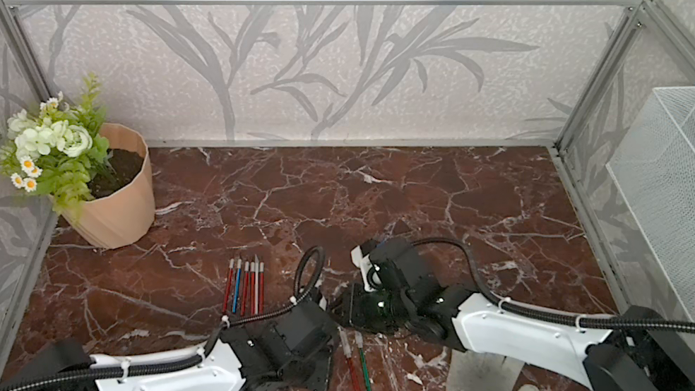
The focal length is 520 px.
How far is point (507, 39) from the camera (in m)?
1.067
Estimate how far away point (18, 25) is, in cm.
100.0
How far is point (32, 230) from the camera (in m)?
1.123
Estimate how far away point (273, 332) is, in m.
0.670
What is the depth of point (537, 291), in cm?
99.0
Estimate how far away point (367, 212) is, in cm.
111.1
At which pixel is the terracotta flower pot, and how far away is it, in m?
(121, 206), 0.909 m
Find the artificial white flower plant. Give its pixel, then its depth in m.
(56, 146), 0.806 m
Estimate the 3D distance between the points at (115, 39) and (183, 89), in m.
0.175
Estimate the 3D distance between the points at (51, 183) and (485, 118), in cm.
94.9
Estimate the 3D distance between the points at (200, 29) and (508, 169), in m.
0.747
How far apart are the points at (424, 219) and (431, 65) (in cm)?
32.9
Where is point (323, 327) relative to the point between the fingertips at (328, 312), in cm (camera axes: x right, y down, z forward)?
-2.2, -3.2, -21.7
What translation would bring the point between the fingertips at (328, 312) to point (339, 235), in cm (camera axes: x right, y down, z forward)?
3.5, -11.4, 19.4
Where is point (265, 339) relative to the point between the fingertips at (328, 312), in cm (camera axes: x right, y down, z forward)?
-9.6, -1.4, -21.1
